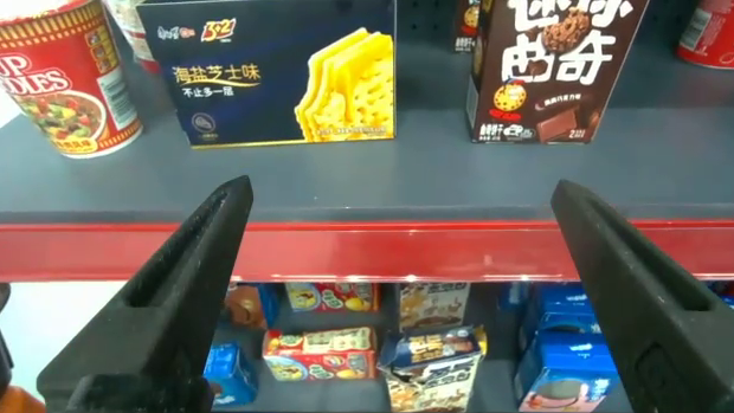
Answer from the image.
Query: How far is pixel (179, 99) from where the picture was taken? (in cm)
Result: roughly 27.6 cm
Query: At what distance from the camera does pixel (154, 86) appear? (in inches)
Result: roughly 15.0 in
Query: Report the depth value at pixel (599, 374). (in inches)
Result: roughly 19.0 in
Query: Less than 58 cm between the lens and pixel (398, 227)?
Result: yes
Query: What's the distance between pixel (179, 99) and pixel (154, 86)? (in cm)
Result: roughly 13.4 cm
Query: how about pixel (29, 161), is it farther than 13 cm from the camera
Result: yes
